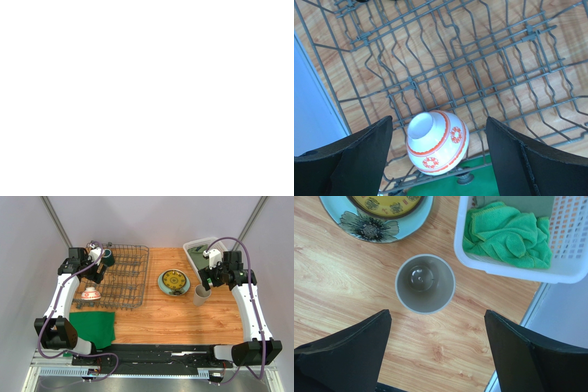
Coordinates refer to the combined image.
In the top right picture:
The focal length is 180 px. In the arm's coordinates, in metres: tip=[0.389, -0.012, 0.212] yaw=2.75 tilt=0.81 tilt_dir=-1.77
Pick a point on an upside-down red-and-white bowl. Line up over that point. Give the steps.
Upside-down red-and-white bowl: at (437, 142)
Going straight down, the gripper lands at: (460, 101)
Error right in the picture ≈ -0.023 m
Error up in the picture ≈ -0.054 m
Picture right, in the arm's axes = (cos(yaw), sin(yaw)) = (cos(2.75), sin(2.75)) = (-0.924, 0.382)
Picture up, in the arm's axes = (-sin(yaw), cos(yaw)) = (-0.382, -0.924)
Move = error right · picture right + error up · picture up = -0.023 · (-0.924, 0.382) + (-0.054) · (-0.382, -0.924) = (0.042, 0.041) m
Target = tip + move = (0.389, -0.012) + (0.042, 0.041) = (0.431, 0.029) m
Length of the move = √(0.042² + 0.041²) = 0.059 m
Lined up to begin with (within 0.02 m)? 0.059 ≥ 0.02, so no
